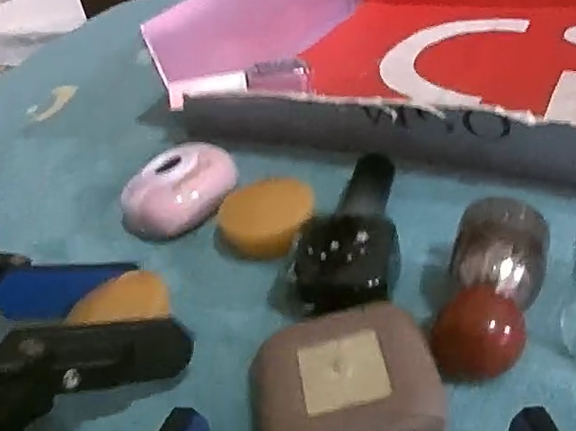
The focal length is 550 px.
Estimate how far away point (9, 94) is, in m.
0.461
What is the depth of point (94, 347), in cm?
13.4
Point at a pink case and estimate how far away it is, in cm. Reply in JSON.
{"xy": [176, 191], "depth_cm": 21.4}
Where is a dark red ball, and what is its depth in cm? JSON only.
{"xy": [477, 339], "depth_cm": 14.2}
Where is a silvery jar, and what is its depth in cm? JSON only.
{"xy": [500, 250], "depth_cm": 15.6}
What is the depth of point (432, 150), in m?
0.218
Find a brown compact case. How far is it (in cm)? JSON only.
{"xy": [347, 402], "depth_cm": 13.5}
